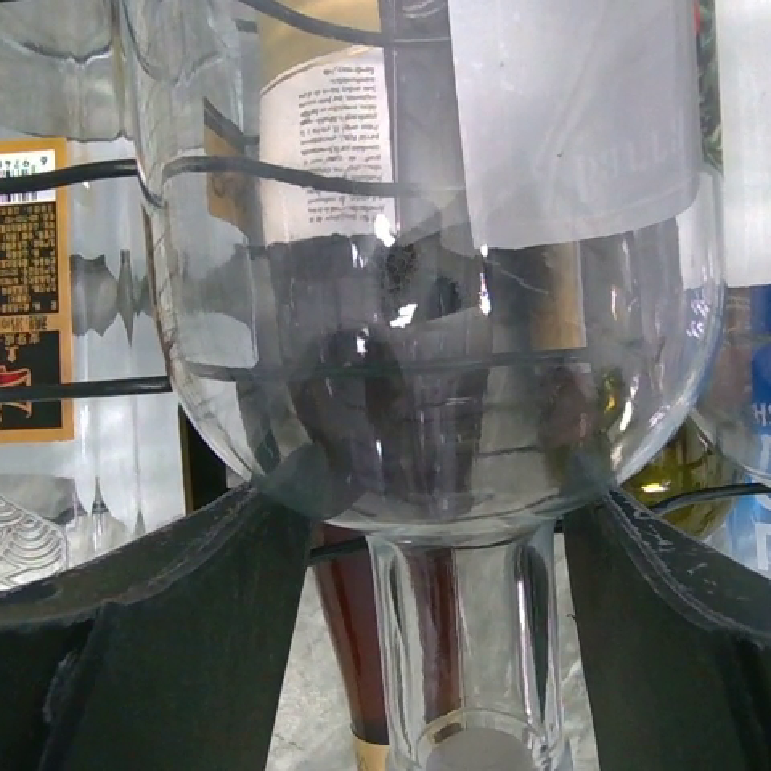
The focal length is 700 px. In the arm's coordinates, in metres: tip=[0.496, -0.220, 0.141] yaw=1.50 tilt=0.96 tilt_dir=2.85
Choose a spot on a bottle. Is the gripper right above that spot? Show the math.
Bottle: at (40, 481)
Going straight down, the gripper lands at: (438, 471)
Offset right in the image ≈ -0.087 m
Offset up in the image ≈ -0.005 m
Image right, in the arm's axes = (cos(yaw), sin(yaw)) = (cos(1.50), sin(1.50)) = (0.071, 0.997)
Image up, in the arm's axes = (-sin(yaw), cos(yaw)) = (-0.997, 0.071)
Move = offset right × image right + offset up × image up = -0.087 × (0.071, 0.997) + (-0.005) × (-0.997, 0.071) = (-0.001, -0.087) m
New position = tip + move = (0.496, -0.220) + (-0.001, -0.087) = (0.495, -0.307) m
Length of the move = √((-0.001)² + (-0.087)²) = 0.087 m
Lined up (within 0.02 m)? 0.087 ≥ 0.02, so no
